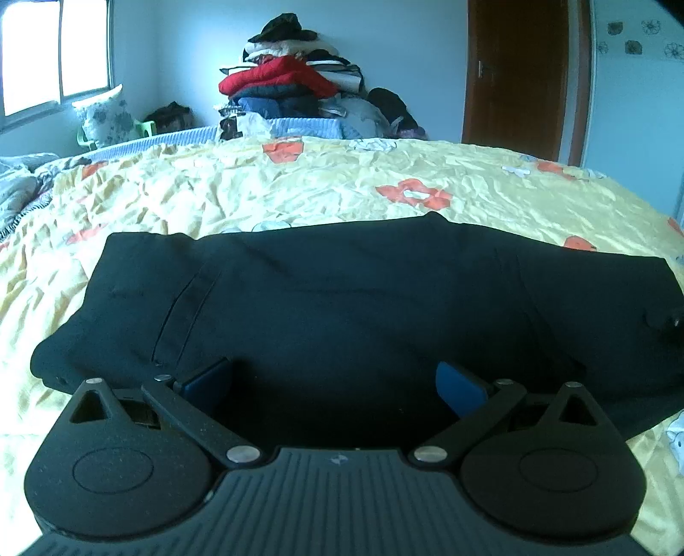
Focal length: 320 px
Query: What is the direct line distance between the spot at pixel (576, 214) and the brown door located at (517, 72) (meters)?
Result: 2.304 meters.
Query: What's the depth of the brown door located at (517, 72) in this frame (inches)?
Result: 68.5 inches.
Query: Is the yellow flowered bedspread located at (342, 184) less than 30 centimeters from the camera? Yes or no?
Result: No.
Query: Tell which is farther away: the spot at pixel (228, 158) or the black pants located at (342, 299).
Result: The spot at pixel (228, 158).
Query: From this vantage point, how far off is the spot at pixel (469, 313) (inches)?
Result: 6.6 inches.
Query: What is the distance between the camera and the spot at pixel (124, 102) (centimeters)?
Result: 156.4 centimeters.
